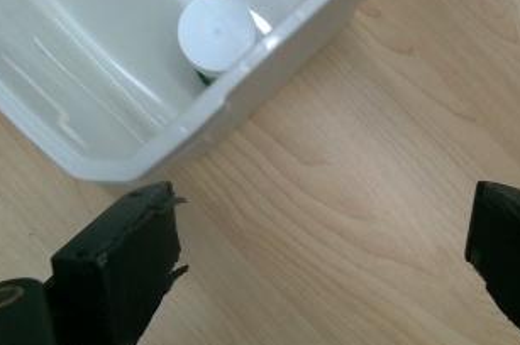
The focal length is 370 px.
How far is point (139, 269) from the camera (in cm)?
7.3
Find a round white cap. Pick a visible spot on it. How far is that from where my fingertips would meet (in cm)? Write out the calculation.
Where the fingertips would meet: at (321, 202), depth ≈ 11.2 cm
Round white cap: at (217, 24), depth ≈ 18.5 cm
Ahead = object depth - fingertip depth = 18.5 - 11.2 = 7.3 cm
Right of the fingertips ≈ -4.7 cm
Down from the fingertips ≈ -8.5 cm
Distance = √(ahead² + right² + down²) = √(7.3² + (-4.7)² + (-8.5)²) = 12.2 cm
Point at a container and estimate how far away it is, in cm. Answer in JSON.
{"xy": [61, 43], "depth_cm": 23.8}
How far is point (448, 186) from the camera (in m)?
0.257
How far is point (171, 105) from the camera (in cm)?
24.4
